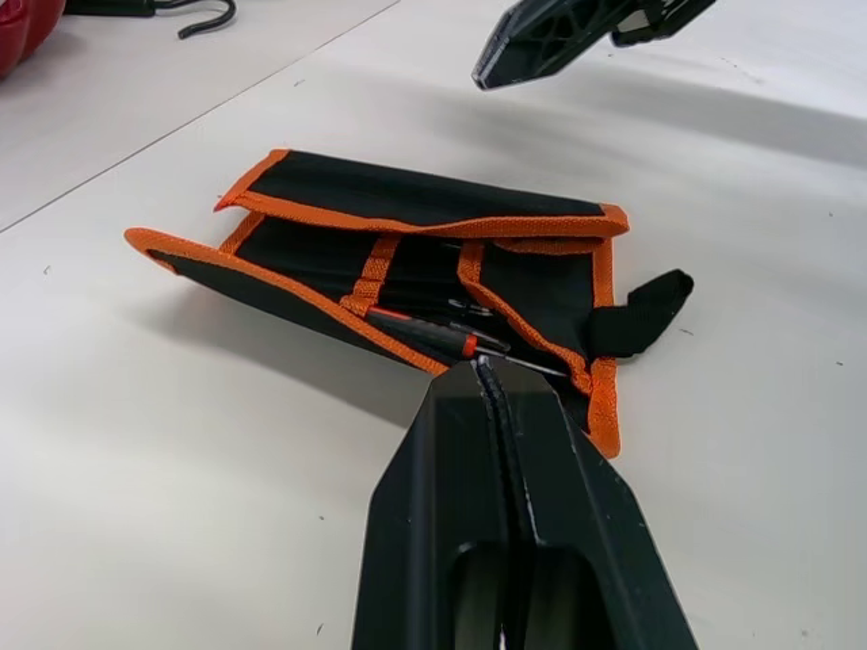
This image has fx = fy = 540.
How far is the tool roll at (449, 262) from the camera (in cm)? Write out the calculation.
Real size ≈ 18.0 cm
Endpoints: (244, 176), (647, 346)
Apparent size = √((647 − 244)² + (346 − 176)²) = 437 px
Distance = focal length × real size / apparent size = 540 × 18.0 / 437 = 22.2 cm
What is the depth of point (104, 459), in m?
0.158
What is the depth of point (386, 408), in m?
0.174
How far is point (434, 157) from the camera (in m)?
0.277
